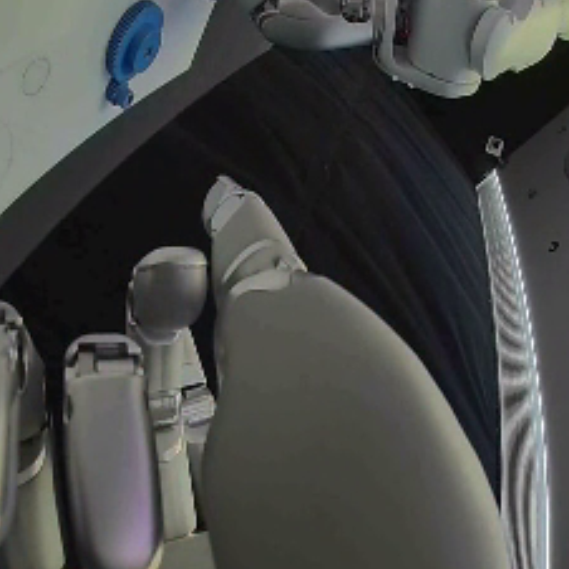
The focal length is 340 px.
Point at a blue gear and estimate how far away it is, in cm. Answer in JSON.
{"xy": [134, 41], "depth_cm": 22.3}
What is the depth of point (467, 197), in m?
2.334
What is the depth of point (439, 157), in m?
2.177
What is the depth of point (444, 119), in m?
2.376
